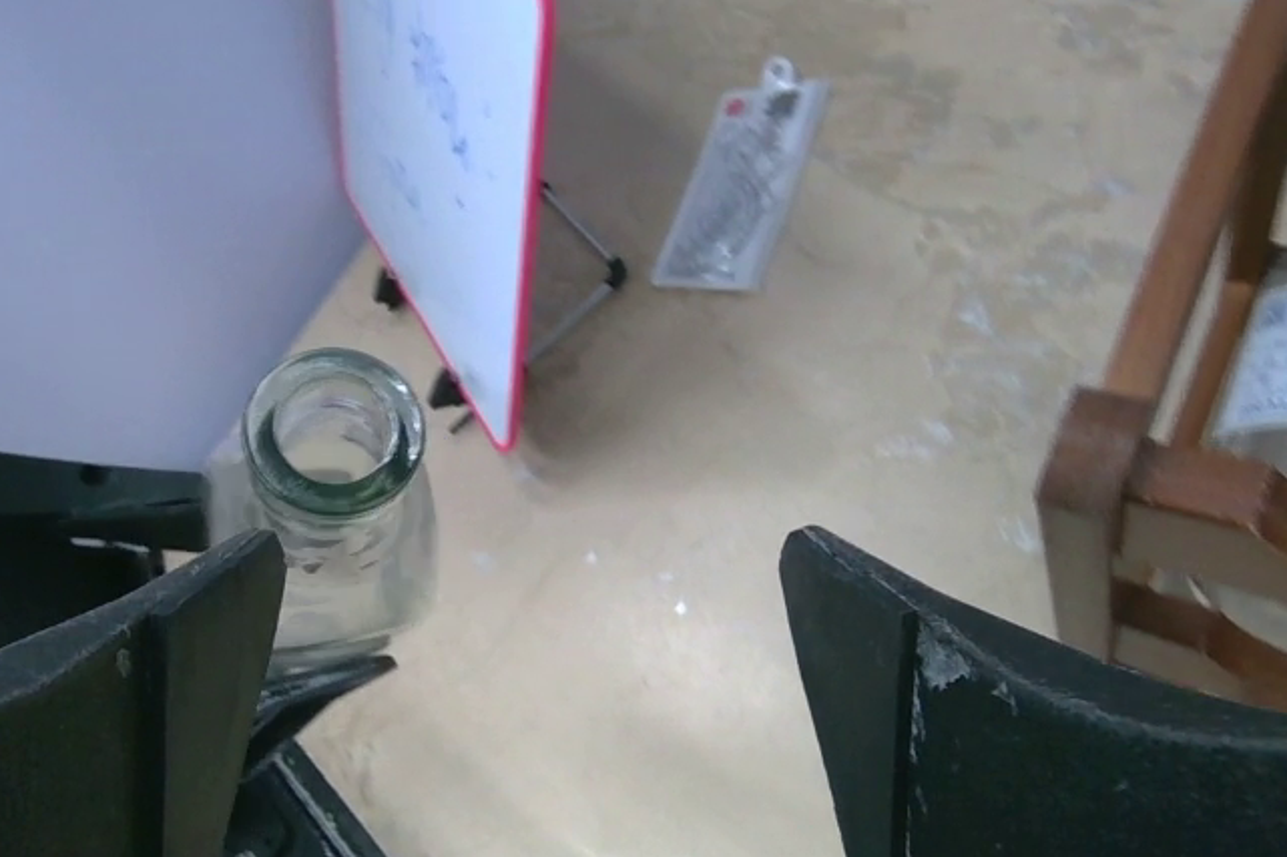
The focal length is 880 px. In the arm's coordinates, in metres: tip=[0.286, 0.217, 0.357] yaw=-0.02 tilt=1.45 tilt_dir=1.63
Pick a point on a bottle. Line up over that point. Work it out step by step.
Bottle: pixel (314, 478)
Spot straight below the gripper: (906, 808)
Offset right in the image ≈ -0.031 m
Offset up in the image ≈ 0.010 m
Image right, in the arm's axes = (cos(yaw), sin(yaw)) = (cos(-0.02), sin(-0.02)) = (1.000, -0.020)
Image up, in the arm's axes = (-sin(yaw), cos(yaw)) = (0.020, 1.000)
Move = offset right × image right + offset up × image up = -0.031 × (1.000, -0.020) + 0.010 × (0.020, 1.000) = (-0.031, 0.011) m
New position = tip + move = (0.286, 0.217) + (-0.031, 0.011) = (0.255, 0.228) m
Length of the move = √((-0.031)² + 0.011²) = 0.033 m
Lined up already (within 0.02 m)? 0.033 ≥ 0.02, so no
